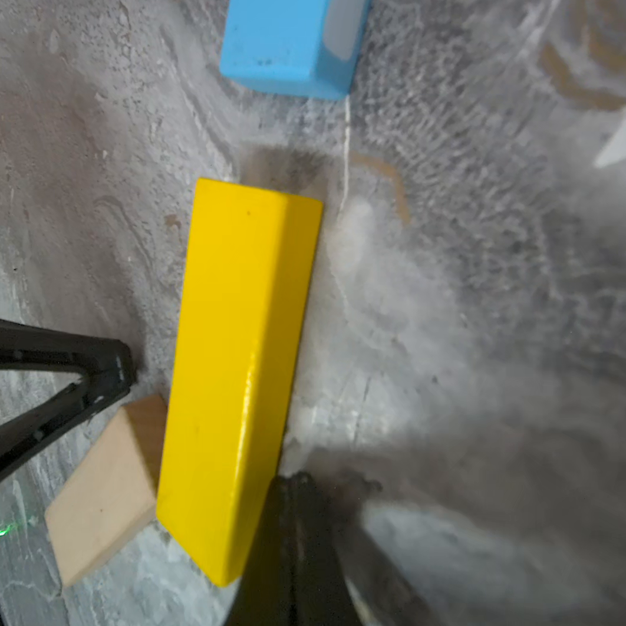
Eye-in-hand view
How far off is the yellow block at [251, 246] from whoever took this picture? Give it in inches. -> Estimated at 3.2 inches.
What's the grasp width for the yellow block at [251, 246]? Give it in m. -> The yellow block at [251, 246]: about 0.029 metres.
